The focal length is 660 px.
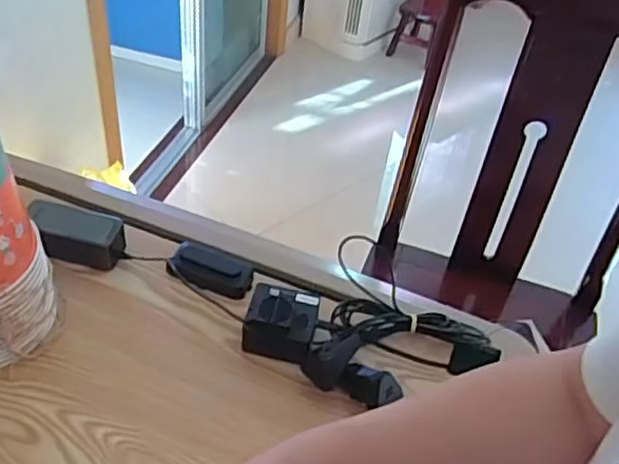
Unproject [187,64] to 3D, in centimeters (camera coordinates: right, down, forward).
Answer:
(-41.8, -57.3, 222.7)

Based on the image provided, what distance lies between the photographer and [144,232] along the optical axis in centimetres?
87.3

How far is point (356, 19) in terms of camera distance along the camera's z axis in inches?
110.38

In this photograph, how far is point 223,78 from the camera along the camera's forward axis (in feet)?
7.713

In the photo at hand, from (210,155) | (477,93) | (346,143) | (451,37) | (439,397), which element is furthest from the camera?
(477,93)

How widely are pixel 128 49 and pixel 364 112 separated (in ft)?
3.188

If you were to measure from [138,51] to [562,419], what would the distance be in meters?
2.466

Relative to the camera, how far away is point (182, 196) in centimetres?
215.5

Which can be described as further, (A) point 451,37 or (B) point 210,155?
(B) point 210,155

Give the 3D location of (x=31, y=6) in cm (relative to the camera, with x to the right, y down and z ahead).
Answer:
(-63.0, -51.2, 143.3)

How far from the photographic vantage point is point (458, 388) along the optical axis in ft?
1.499

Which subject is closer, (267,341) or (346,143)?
(267,341)

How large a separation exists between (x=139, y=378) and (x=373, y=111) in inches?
78.78

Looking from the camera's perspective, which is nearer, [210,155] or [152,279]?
[152,279]

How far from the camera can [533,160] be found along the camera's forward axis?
4.179 ft

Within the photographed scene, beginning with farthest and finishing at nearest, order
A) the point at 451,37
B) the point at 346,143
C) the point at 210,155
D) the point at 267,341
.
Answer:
the point at 346,143 → the point at 210,155 → the point at 451,37 → the point at 267,341

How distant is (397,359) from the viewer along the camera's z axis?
766mm

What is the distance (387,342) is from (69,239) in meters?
0.403

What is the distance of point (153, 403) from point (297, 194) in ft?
5.556

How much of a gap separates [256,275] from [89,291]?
0.693 ft

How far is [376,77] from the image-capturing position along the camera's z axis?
274.8 cm

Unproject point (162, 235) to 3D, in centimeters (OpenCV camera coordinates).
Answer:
(-19.9, 0.5, 88.1)

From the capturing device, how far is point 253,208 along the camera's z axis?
89.59 inches
